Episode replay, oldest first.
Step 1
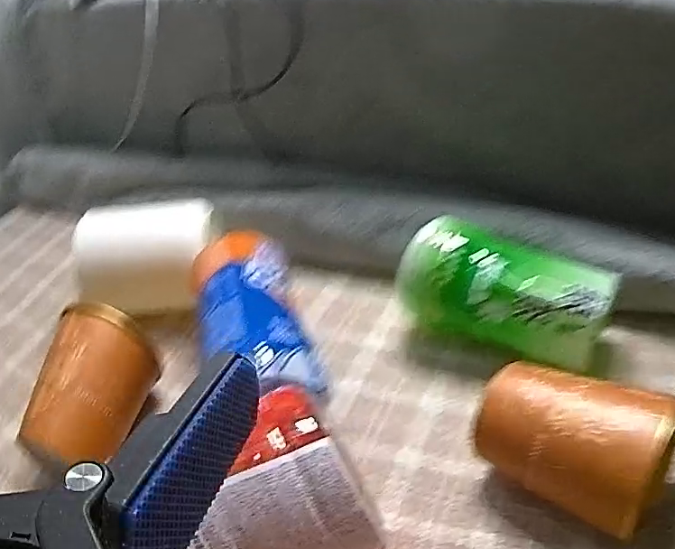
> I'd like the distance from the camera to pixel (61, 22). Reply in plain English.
It's about 48.6 centimeters away.
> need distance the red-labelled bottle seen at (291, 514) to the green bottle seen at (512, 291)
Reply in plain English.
It's about 16.9 centimeters.
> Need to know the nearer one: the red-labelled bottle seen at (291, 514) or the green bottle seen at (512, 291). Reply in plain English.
The red-labelled bottle sits closer.
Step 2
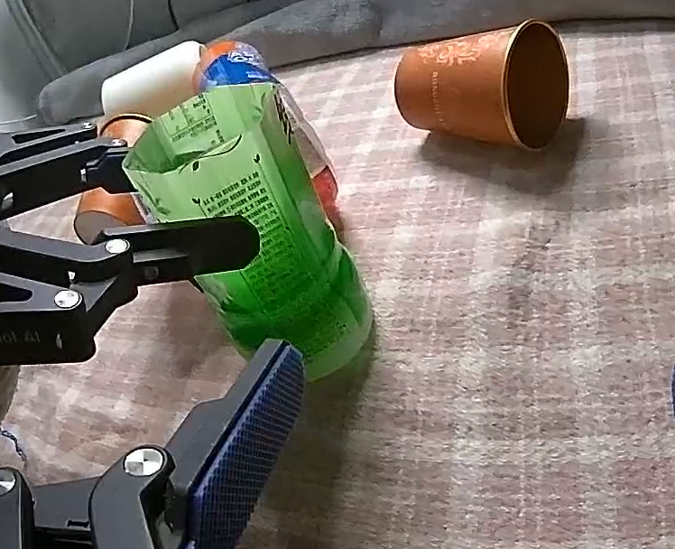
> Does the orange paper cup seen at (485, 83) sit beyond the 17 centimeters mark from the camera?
yes
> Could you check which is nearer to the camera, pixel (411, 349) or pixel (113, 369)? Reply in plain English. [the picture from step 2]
Pixel (411, 349) is the nearer one.
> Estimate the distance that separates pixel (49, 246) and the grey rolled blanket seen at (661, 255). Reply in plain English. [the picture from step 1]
Roughly 52.8 centimeters.
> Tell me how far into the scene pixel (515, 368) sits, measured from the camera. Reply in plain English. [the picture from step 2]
I'd estimate 21.4 centimeters.
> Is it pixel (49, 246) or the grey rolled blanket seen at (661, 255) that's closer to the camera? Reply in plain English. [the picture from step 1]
It's the grey rolled blanket seen at (661, 255).
